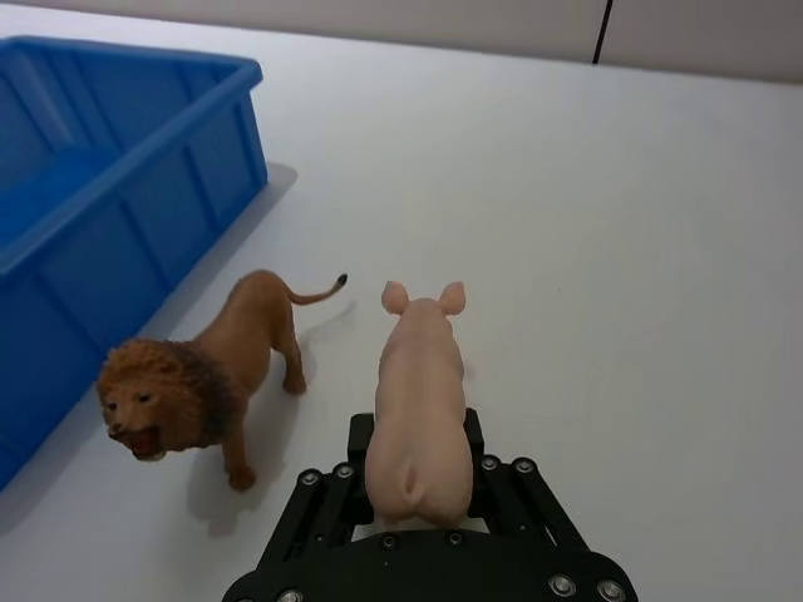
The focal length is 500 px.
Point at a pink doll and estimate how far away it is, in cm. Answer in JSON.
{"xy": [422, 364], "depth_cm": 15.4}
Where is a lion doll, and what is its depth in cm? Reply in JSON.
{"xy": [212, 371], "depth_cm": 14.6}
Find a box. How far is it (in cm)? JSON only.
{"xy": [139, 149], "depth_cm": 20.9}
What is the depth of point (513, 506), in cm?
12.9
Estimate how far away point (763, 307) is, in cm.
23.3
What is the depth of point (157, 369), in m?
0.133
